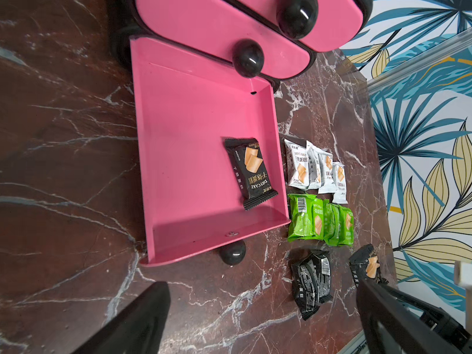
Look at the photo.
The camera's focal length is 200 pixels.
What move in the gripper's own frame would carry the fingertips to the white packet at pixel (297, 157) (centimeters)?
6.1 cm to the right, then 4.1 cm down, then 25.8 cm forward
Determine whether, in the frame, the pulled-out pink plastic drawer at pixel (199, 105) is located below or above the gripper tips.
above
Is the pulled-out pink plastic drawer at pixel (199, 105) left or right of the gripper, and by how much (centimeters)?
7.5 cm to the left
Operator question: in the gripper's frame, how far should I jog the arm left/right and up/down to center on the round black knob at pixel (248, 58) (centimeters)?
1.2 cm to the left, then 9.6 cm up
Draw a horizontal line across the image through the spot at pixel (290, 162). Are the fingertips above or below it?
below
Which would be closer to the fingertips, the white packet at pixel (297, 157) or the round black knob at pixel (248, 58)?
the round black knob
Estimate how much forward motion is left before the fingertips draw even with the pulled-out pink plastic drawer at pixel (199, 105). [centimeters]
roughly 18.5 cm
